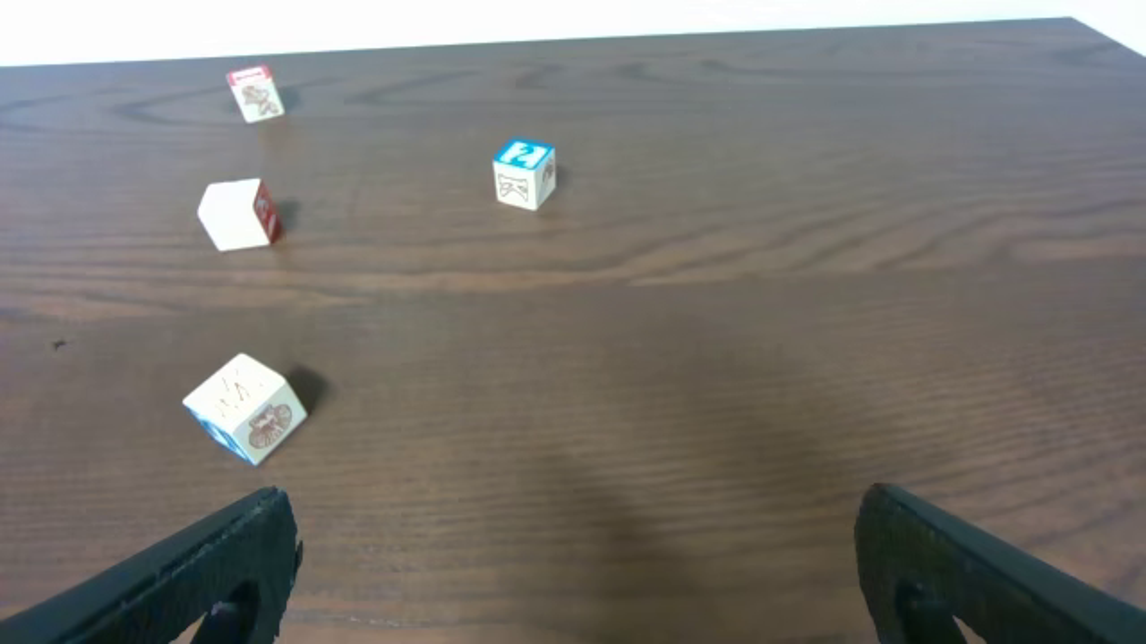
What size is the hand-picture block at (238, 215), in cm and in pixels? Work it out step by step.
True span ≈ 4.0 cm
Edge pixels: (234, 180), (243, 248)
Apparent span = √((243 − 234)² + (248 − 180)²) = 69 px
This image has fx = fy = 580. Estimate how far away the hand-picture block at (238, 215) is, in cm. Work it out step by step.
Depth = focal length × true span / apparent span = 580 × 4.0 / 69 = 33.6 cm
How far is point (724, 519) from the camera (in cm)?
23.1
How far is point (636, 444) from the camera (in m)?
0.254
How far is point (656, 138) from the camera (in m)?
0.428
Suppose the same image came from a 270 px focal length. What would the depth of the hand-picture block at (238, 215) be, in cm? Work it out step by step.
Depth = focal length × true span / apparent span = 270 × 4.0 / 69 = 15.7 cm
